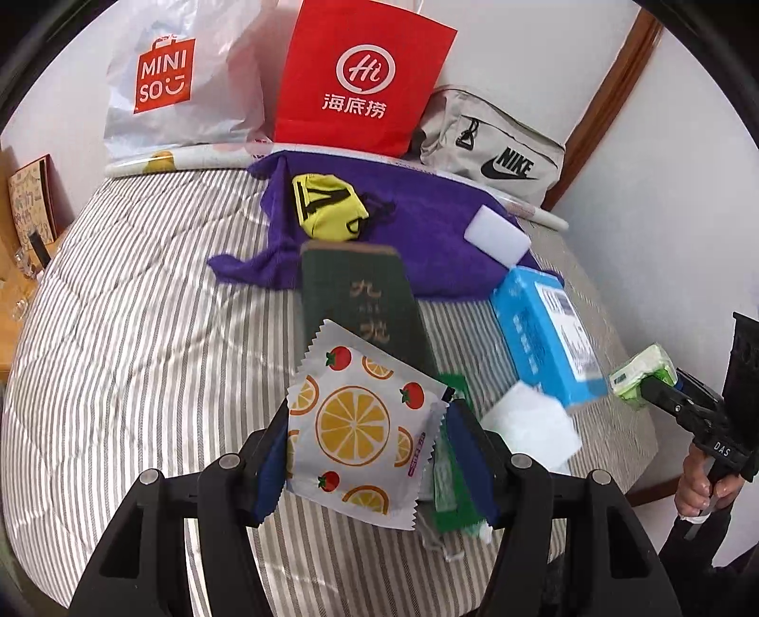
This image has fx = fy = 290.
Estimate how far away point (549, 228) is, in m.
0.551
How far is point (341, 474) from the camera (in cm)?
9.3
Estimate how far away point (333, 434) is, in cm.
9.7
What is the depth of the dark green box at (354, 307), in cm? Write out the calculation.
Physical size ≈ 7.8 cm
Opposite edges: (301, 303), (420, 313)
Apparent size = √((420 - 301)² + (313 - 303)²) = 119 px
Depth = focal length · physical size / apparent size = 290 · 7.8 / 119 = 19.0 cm
